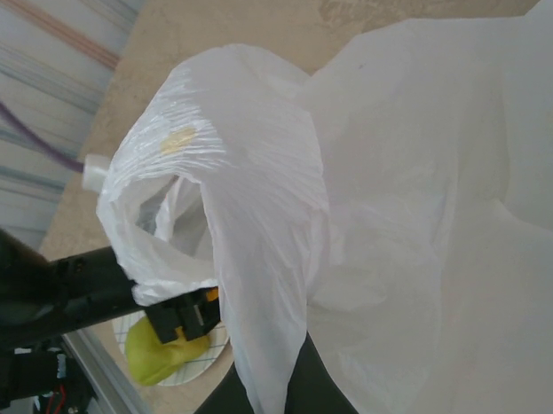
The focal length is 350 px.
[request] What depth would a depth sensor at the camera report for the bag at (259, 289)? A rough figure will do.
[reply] 88mm
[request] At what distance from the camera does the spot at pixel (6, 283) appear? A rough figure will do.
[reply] 198mm
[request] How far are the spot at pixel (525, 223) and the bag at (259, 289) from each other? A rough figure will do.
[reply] 246mm
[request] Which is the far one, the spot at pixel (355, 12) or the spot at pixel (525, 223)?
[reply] The spot at pixel (355, 12)
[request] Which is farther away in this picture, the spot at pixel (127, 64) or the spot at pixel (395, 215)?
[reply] The spot at pixel (127, 64)
